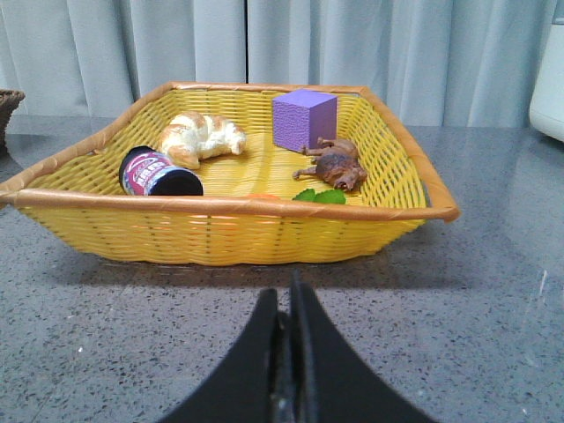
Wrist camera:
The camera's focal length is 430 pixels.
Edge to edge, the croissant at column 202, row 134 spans 10cm.
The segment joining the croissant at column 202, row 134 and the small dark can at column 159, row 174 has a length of 17cm.
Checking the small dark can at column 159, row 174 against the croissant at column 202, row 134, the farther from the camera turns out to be the croissant.
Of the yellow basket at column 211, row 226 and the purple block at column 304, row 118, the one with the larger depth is the purple block.
